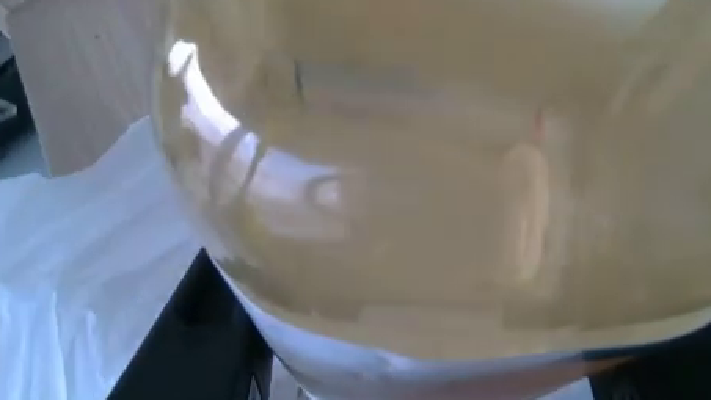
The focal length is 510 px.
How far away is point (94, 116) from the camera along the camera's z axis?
0.342 m

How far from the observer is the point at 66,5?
1.411 feet

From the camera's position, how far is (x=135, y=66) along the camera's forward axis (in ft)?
1.171

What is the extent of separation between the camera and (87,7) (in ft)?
1.370
